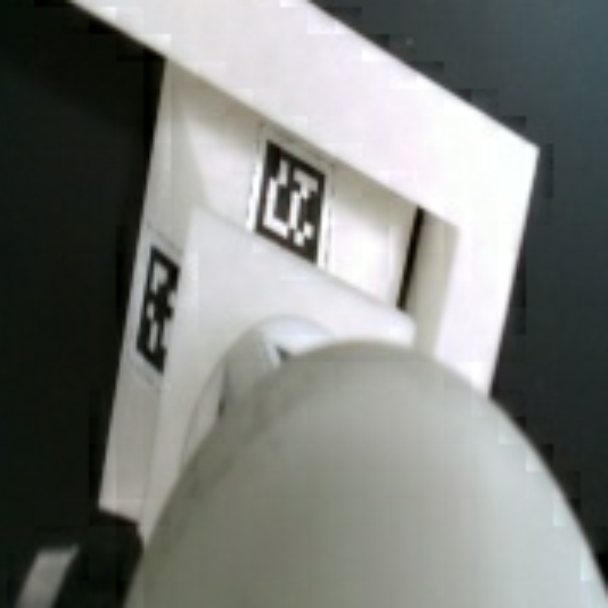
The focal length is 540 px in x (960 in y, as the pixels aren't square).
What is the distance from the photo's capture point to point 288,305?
0.13 metres

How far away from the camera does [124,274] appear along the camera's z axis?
0.18 meters

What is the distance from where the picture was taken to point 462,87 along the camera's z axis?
189 mm

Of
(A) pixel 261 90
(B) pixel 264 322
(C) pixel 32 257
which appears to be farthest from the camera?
(C) pixel 32 257

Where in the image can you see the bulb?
[353, 507]

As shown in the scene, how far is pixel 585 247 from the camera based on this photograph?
0.20 metres

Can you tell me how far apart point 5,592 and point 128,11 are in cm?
12.5

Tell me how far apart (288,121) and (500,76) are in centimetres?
8.4

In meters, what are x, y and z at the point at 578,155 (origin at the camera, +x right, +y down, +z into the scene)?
(0.101, -0.031, 0.198)

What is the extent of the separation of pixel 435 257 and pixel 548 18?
7.0 cm

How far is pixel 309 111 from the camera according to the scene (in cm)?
15.2

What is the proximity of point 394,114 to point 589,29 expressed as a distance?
8.8 centimetres

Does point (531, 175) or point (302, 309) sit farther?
point (531, 175)

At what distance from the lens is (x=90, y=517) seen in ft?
0.63

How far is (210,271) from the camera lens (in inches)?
4.87

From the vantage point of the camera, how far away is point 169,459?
0.421 ft

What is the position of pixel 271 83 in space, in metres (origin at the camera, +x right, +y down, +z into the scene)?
(-0.009, -0.034, 0.150)

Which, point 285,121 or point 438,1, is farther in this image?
point 438,1
